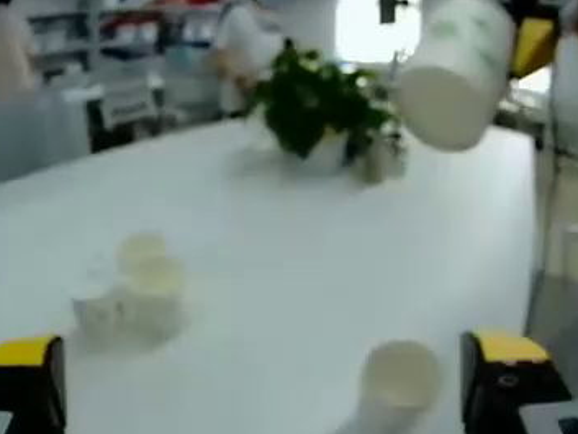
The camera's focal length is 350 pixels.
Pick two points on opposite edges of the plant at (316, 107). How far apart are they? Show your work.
Physical size ≈ 32.2 cm
Opposite edges: (257, 84), (379, 132)
Size in the image = √((379 − 257)² + (132 − 84)²) = 131 px
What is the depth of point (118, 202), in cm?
75.2
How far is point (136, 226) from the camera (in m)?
0.651
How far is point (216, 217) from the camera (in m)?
0.687
